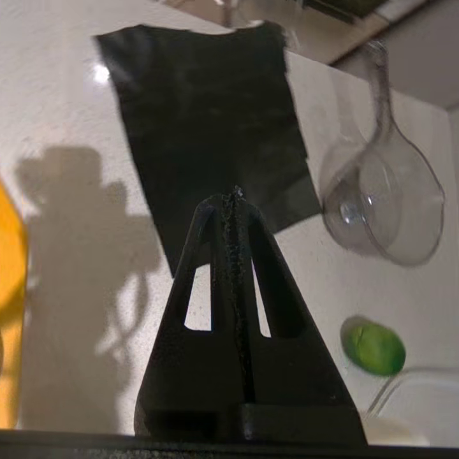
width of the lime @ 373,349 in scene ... 3 in.
